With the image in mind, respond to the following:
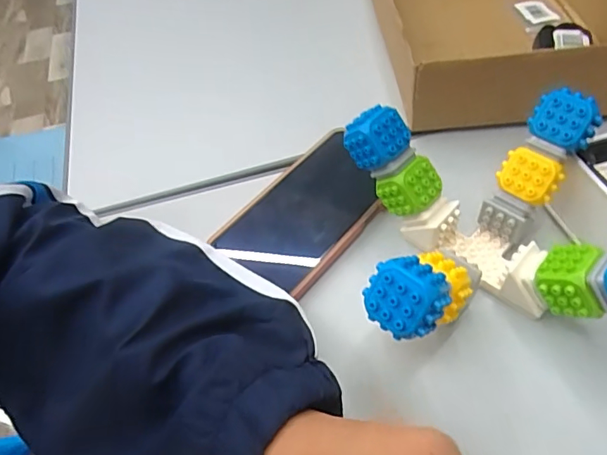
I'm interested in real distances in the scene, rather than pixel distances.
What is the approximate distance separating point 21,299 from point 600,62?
0.432 m

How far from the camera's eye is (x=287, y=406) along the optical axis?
0.209m

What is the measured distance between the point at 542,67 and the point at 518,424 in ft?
0.869

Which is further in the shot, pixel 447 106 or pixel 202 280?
pixel 447 106

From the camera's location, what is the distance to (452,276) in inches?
10.41

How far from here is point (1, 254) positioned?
265mm

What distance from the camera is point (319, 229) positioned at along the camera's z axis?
0.356 meters

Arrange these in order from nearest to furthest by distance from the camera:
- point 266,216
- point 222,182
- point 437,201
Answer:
point 437,201 → point 266,216 → point 222,182

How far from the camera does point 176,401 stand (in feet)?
0.712

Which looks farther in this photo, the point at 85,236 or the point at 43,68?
the point at 43,68

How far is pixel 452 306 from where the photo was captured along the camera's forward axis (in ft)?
0.877

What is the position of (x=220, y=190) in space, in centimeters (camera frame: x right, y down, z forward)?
(-7.1, -3.2, 40.6)

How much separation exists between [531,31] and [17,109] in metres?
1.585

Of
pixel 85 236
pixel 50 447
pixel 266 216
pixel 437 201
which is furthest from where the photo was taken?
pixel 266 216

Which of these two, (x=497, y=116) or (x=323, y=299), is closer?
(x=323, y=299)

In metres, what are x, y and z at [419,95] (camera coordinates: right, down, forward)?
(0.096, -0.110, 0.395)

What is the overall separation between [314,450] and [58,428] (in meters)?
0.141

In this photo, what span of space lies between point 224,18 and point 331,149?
0.865 meters

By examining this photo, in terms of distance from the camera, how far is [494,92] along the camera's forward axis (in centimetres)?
39.6

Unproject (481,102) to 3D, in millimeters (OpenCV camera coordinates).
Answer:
(151, -106, 405)

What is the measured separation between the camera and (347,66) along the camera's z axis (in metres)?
0.962

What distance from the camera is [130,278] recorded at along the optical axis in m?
0.260
